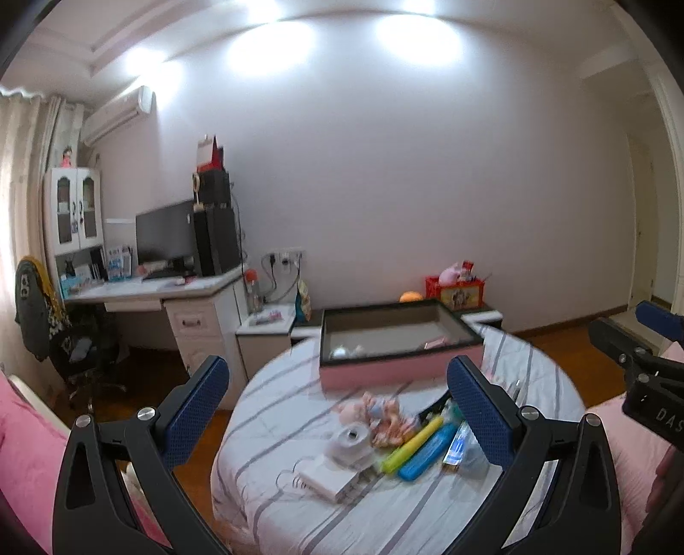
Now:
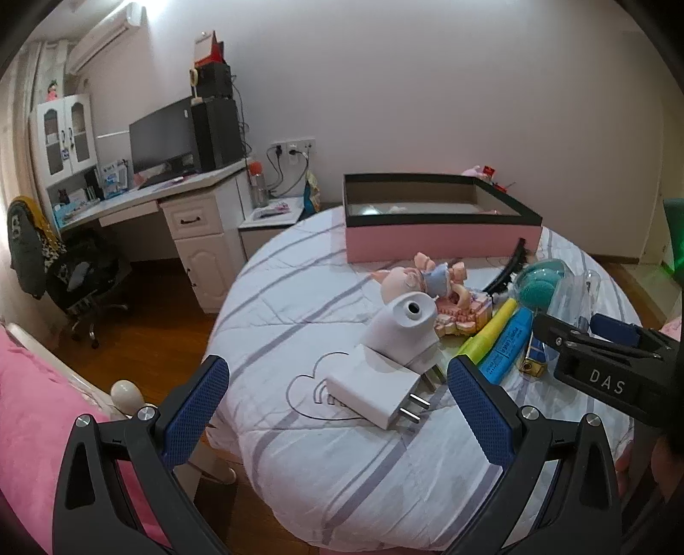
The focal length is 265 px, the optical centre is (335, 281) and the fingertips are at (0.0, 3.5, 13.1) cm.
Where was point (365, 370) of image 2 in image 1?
[324, 469]
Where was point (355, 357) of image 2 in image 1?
[318, 461]
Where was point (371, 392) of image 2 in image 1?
[327, 481]
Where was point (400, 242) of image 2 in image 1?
[362, 375]
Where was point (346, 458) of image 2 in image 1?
[311, 517]
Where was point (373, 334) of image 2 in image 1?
[329, 449]
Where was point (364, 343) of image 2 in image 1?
[324, 453]
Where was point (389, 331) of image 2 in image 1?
[337, 448]
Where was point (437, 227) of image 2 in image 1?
[389, 363]
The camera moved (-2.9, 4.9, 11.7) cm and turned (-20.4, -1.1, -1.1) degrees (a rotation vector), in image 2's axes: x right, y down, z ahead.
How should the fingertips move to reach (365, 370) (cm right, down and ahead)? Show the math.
Same point in image 1: (324, 469)
Lens distortion: too large to triangulate
Depth ≈ 15.8 cm
Right of the camera ≈ 1.9 cm
Down from the camera ≈ 5.6 cm
Offset = (right, down, depth) - fingertips = (1.9, 5.6, 15.8) - (0.0, 3.5, 13.1) = (1.9, 2.1, 2.7) cm
Would closing now pinch that exact spot? no
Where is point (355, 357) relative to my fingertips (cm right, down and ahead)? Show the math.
Same point in image 1: (318, 461)
Lens distortion: too large to triangulate
Depth ≈ 16.7 cm
Right of the camera ≈ 1.3 cm
Down from the camera ≈ 5.0 cm
Offset = (right, down, depth) - fingertips = (1.3, 5.0, 16.7) - (0.0, 3.5, 13.1) = (1.3, 1.5, 3.6) cm
Would closing now pinch that exact spot? no
